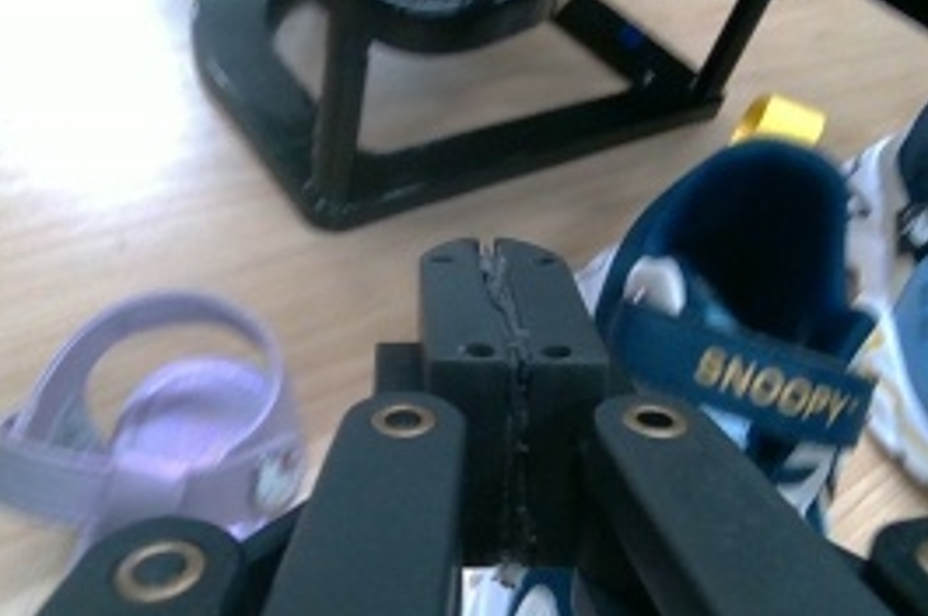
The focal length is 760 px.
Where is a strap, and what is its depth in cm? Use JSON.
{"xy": [744, 376], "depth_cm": 18.2}
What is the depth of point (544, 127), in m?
0.380
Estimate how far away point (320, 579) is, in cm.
5.6
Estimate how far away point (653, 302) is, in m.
0.198
